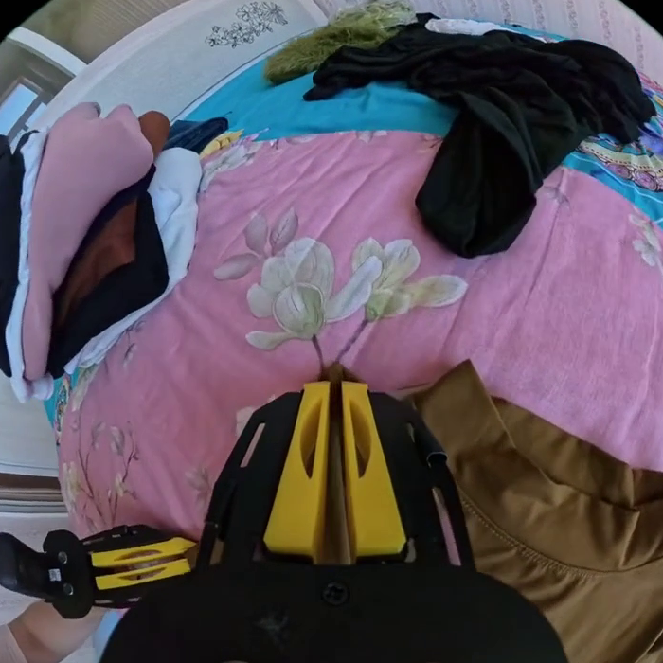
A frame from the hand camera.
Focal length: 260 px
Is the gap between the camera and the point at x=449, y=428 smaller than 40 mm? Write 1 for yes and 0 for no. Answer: 0
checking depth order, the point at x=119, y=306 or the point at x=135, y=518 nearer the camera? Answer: The point at x=135, y=518.
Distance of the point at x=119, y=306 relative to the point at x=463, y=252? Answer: 318 mm.
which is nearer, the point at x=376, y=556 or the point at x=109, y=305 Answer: The point at x=376, y=556.
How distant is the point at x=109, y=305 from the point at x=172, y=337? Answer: 96 mm.
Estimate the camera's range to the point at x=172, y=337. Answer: 229 mm.
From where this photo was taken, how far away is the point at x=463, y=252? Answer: 140 mm.
